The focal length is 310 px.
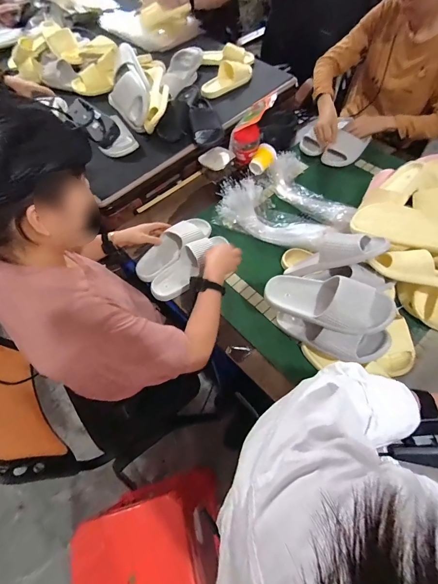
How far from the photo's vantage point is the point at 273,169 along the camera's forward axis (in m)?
1.022

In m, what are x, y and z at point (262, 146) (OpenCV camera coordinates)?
(0.141, -0.472, 1.010)

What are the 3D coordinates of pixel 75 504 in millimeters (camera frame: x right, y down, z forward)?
(-538, 799, 1171)

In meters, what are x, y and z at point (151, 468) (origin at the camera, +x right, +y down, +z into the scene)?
(-0.270, 0.704, 1.242)

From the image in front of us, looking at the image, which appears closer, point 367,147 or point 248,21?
point 367,147

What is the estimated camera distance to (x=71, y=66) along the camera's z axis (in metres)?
1.218

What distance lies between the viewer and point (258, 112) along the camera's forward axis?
0.990 metres

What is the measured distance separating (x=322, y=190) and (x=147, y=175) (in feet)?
1.894

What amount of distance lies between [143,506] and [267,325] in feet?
1.828

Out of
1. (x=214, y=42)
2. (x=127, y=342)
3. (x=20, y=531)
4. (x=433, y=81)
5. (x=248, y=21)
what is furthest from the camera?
(x=248, y=21)

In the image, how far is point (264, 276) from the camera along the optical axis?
962mm

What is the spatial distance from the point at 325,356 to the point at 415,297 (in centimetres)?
27.8

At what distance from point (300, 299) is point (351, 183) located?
527 millimetres

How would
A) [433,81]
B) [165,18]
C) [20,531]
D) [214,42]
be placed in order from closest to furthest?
1. [433,81]
2. [20,531]
3. [165,18]
4. [214,42]

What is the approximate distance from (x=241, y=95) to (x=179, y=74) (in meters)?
0.240

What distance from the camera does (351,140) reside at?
39.97 inches

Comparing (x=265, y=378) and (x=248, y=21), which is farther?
(x=248, y=21)

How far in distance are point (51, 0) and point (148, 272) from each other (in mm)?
1359

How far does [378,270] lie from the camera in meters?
0.678

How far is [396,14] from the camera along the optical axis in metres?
0.937

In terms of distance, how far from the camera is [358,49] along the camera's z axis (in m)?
1.043

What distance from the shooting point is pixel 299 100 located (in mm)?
1349

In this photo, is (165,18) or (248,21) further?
(248,21)
